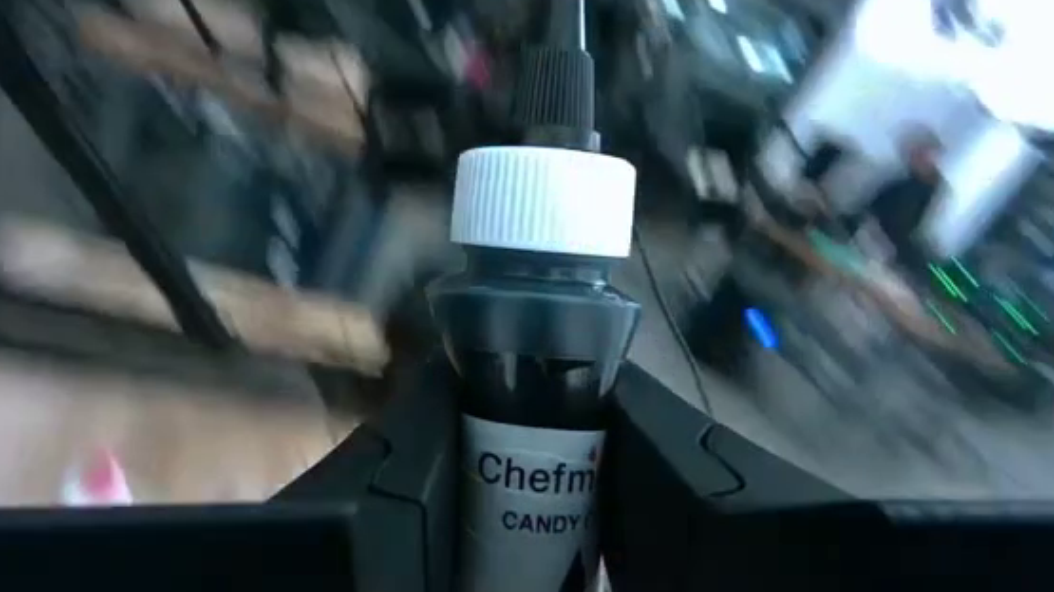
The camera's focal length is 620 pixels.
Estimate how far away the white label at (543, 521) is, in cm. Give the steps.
True span: about 1.8 cm
Edges: (460, 517), (595, 524)
Apparent span = sqrt((595 - 460)^2 + (524 - 517)^2) = 135 px
Distance = focal length * true span / apparent span = 620 * 1.8 / 135 = 8.3 cm
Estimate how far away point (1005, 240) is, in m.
3.517
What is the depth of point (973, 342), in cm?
360.8
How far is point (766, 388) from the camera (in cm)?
350.1
